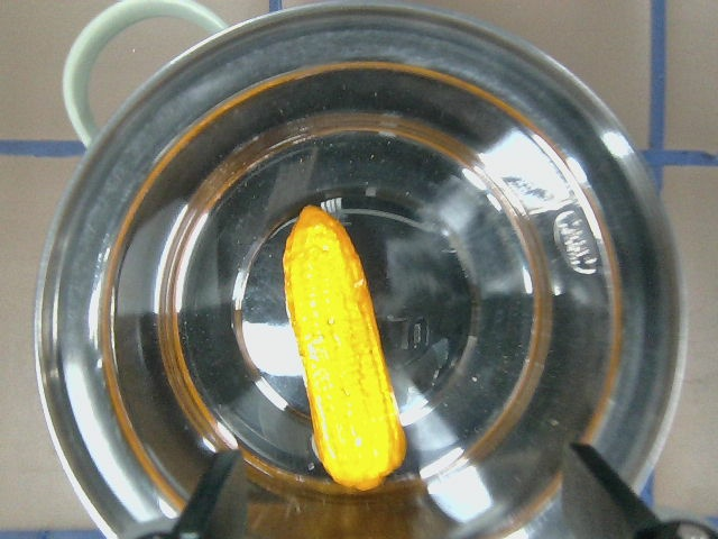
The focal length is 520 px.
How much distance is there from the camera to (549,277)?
0.835 ft

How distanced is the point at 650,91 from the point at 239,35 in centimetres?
26.7

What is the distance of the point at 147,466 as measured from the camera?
20.8 centimetres

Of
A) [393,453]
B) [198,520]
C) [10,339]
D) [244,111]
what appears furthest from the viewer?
[10,339]

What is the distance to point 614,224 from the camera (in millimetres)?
206

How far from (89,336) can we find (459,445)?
18.5 cm

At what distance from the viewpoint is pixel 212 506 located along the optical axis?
0.116 m

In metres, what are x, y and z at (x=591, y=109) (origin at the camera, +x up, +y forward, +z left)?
(0.059, 0.191, -0.085)

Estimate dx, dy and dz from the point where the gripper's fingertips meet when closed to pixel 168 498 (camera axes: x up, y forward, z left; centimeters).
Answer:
(-3.1, 4.3, 8.7)

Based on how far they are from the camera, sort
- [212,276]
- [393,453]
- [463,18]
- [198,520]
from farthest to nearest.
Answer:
[212,276] → [393,453] → [463,18] → [198,520]

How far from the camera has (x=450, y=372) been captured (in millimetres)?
288

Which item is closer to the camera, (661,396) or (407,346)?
(661,396)

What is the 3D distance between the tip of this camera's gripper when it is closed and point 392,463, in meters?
0.097

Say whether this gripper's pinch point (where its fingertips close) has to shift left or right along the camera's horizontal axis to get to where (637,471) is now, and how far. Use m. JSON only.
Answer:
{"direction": "right", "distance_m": 0.089}

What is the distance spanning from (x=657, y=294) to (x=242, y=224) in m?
0.196

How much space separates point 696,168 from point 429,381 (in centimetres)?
21.6

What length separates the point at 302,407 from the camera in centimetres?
28.8

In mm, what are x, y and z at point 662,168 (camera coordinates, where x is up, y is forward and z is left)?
(64, 324, -189)

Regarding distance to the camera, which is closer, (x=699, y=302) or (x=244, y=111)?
(x=244, y=111)

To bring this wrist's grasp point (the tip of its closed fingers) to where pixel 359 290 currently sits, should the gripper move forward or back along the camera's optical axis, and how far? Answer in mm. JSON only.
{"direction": "forward", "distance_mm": 93}

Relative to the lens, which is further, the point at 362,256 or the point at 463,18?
the point at 362,256

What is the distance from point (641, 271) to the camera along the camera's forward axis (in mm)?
202

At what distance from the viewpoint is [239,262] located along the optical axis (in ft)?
0.928

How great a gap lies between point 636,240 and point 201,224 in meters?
0.197

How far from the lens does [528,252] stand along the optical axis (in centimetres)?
26.0

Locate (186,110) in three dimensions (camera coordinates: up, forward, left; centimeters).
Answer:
(6.1, 19.7, 6.6)

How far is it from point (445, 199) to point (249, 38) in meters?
0.134
